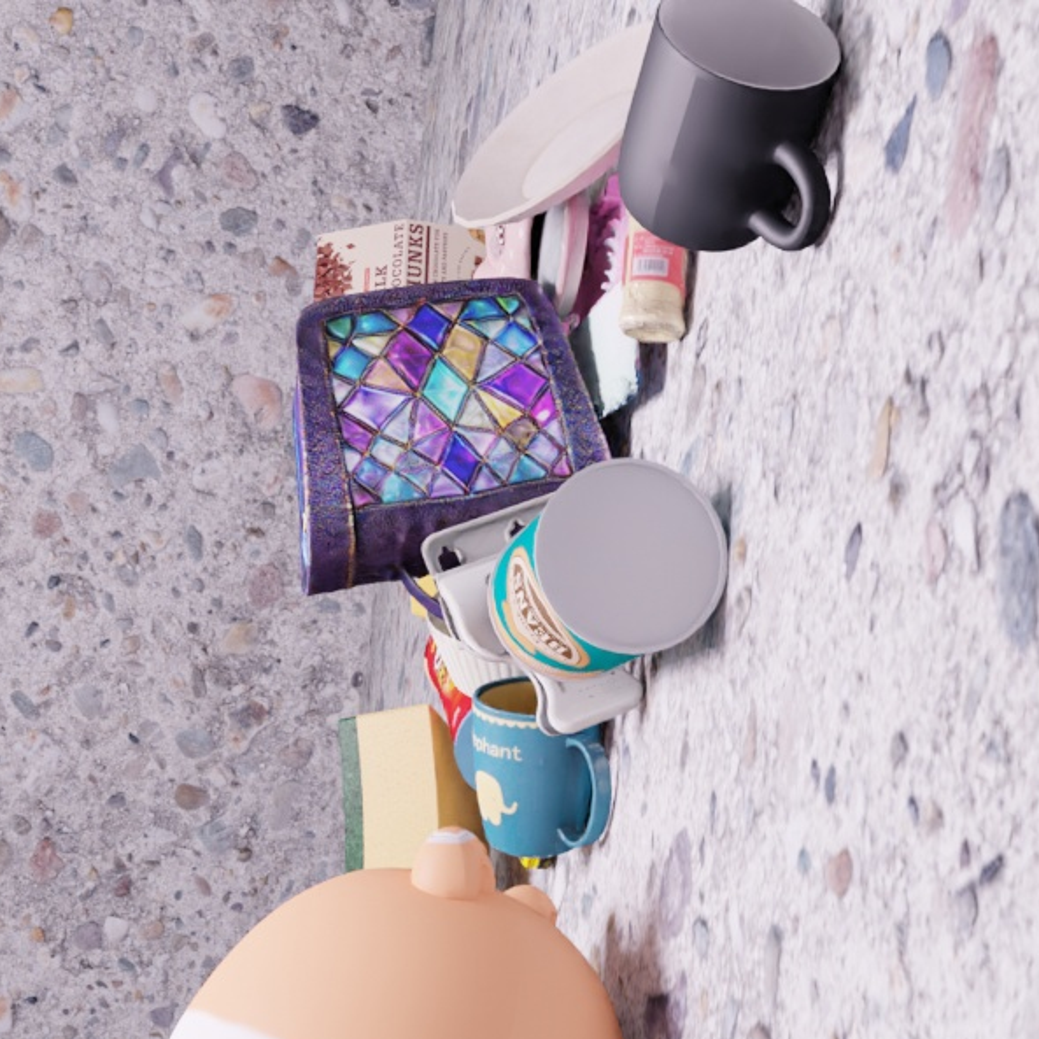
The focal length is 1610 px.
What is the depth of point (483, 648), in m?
0.928
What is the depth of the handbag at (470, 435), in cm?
108.8
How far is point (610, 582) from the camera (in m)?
0.824
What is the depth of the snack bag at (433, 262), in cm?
133.4
